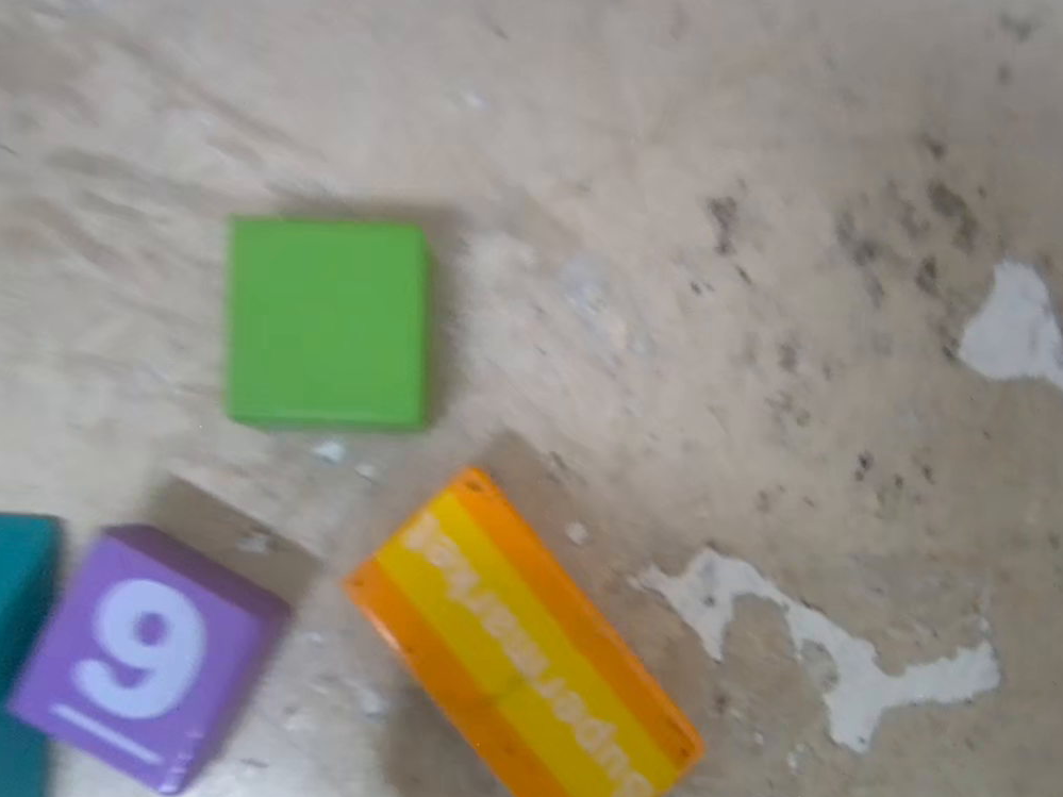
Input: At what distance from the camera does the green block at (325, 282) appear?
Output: 0.112m.
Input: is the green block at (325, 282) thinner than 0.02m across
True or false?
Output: False.
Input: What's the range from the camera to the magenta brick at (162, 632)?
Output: 0.110m.
